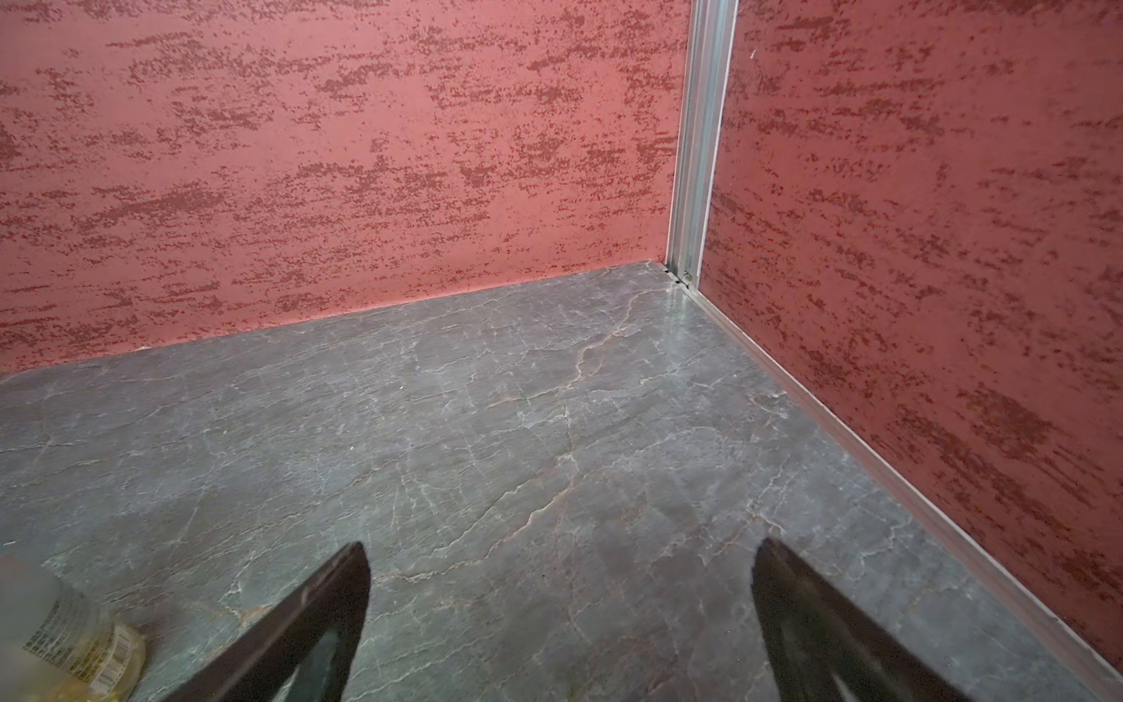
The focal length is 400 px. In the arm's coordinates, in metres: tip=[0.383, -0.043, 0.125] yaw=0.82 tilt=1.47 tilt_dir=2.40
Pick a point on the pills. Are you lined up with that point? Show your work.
Pills: at (91, 671)
Going straight down, the gripper lands: below the picture
Error right in the picture ≈ -0.204 m
Error up in the picture ≈ 0.019 m
Picture right, in the arm's axes = (cos(yaw), sin(yaw)) = (cos(0.82), sin(0.82)) = (0.682, 0.731)
Picture up, in the arm's axes = (-sin(yaw), cos(yaw)) = (-0.731, 0.682)
Move = error right × picture right + error up × picture up = -0.204 × (0.682, 0.731) + 0.019 × (-0.731, 0.682) = (-0.153, -0.136) m
Goal = tip + move = (0.383, -0.043) + (-0.153, -0.136) = (0.230, -0.179) m
Length of the move = √((-0.153)² + (-0.136)²) = 0.205 m
Lined up (within 0.02 m)? 0.205 ≥ 0.02, so no
